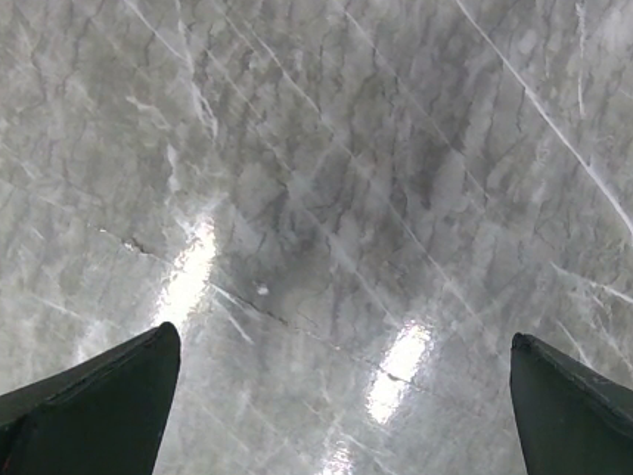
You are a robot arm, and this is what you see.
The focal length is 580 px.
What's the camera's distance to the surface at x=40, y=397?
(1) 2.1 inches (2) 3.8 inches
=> (2)
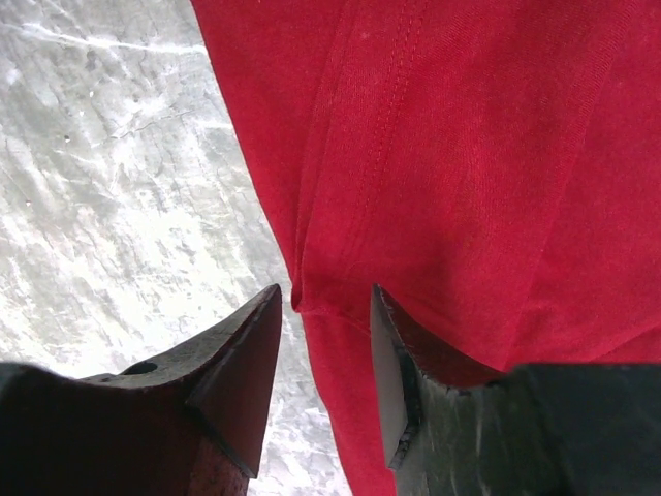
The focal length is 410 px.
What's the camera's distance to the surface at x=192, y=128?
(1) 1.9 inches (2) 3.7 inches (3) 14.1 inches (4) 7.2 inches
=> (4)
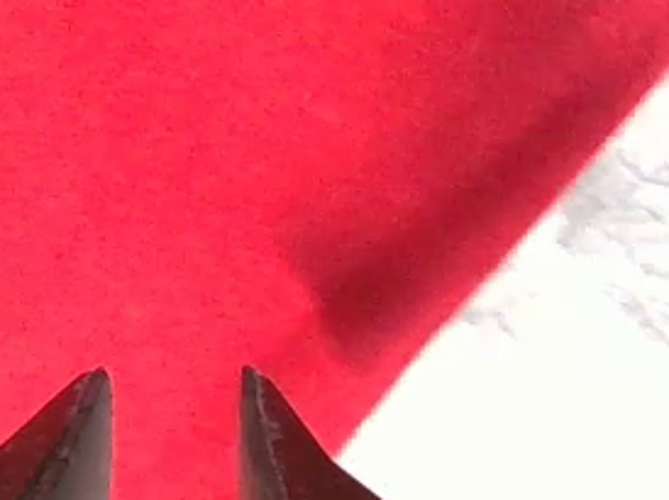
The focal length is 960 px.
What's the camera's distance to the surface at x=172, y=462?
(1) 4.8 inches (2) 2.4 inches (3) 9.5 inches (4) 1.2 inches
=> (3)
